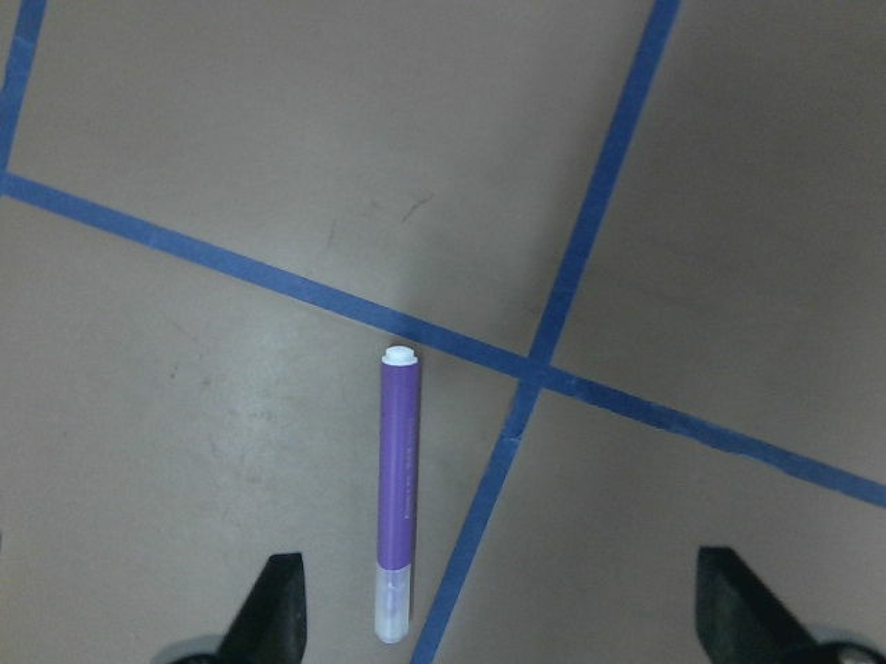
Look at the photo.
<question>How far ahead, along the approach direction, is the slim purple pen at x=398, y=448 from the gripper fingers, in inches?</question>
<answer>roughly 4.5 in</answer>
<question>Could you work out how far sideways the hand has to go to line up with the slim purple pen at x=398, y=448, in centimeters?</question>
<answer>3.4 cm left</answer>
